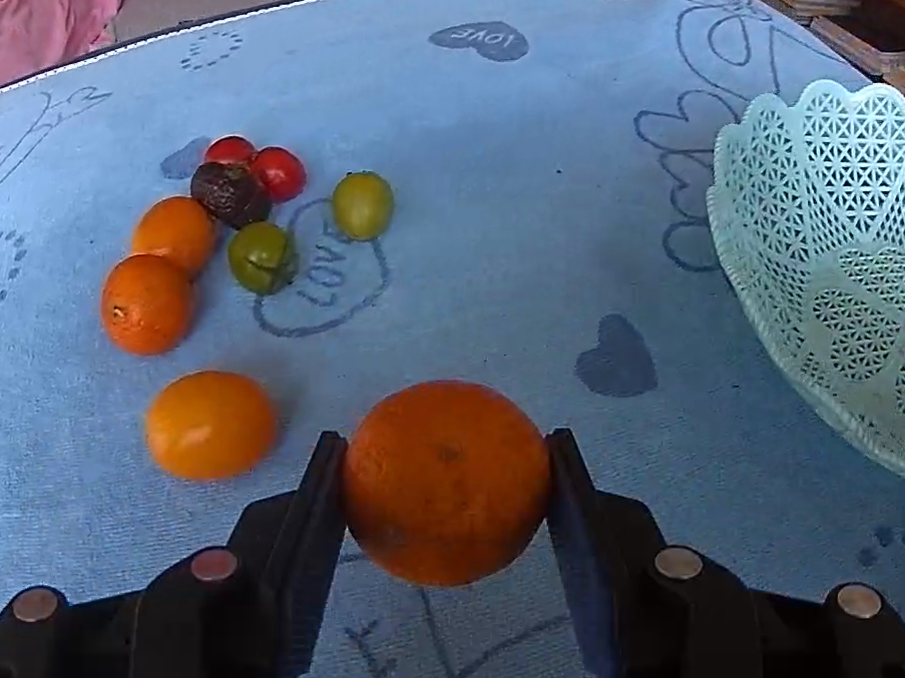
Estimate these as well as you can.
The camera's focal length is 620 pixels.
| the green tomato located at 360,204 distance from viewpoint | 25.9 cm |
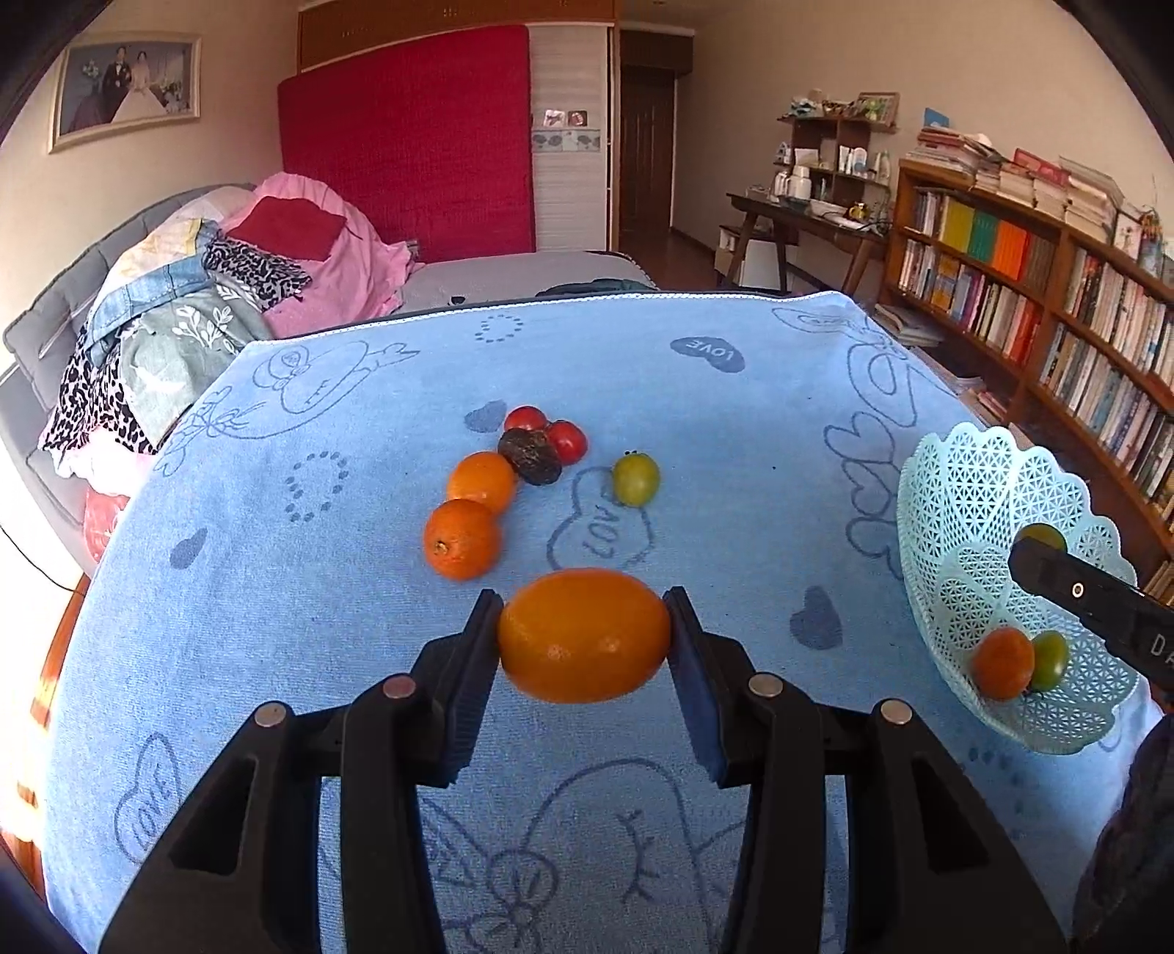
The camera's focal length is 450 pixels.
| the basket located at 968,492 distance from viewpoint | 21.8 cm |
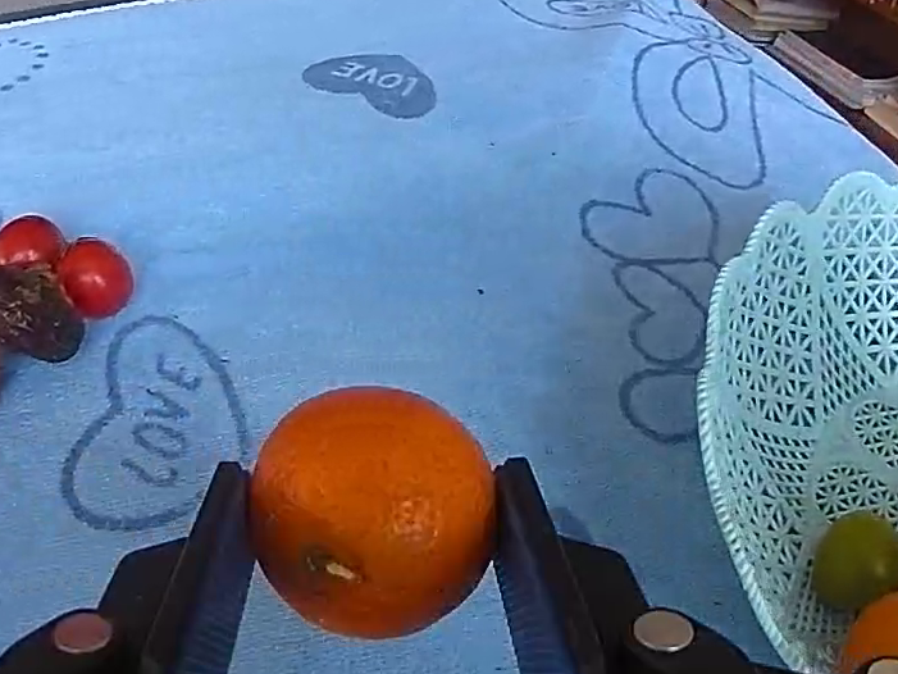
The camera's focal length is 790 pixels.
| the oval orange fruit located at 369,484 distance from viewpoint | 10.5 cm |
